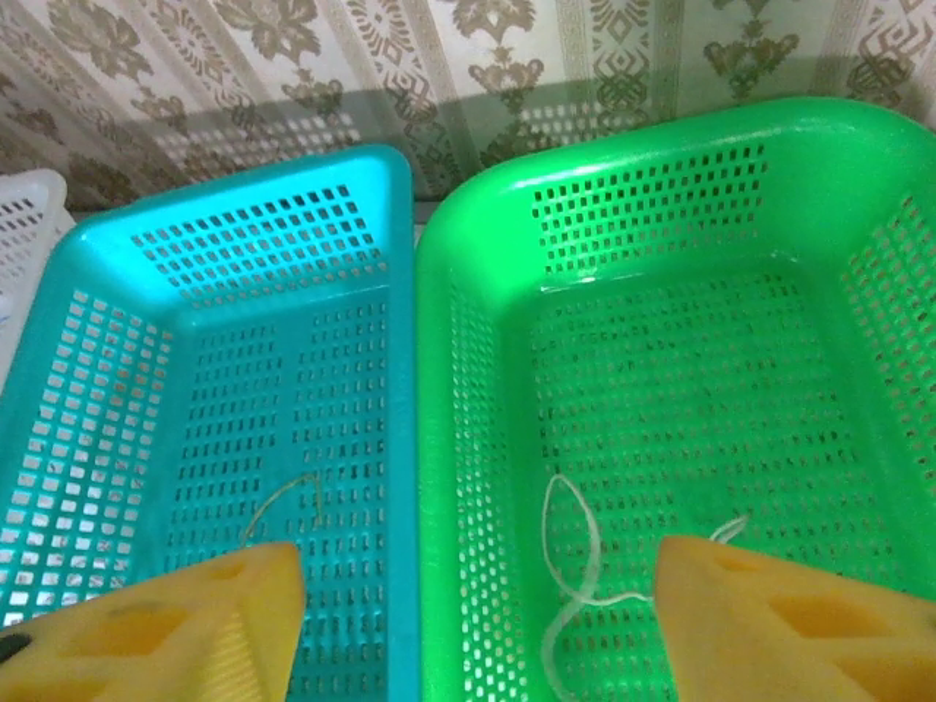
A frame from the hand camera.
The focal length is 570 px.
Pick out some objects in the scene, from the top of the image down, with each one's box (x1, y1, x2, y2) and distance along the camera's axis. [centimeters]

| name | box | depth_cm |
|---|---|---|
| green plastic basket | [417, 98, 936, 702] | 35.6 |
| blue plastic basket | [0, 148, 420, 701] | 44.6 |
| white plastic basket | [0, 170, 75, 392] | 46.0 |

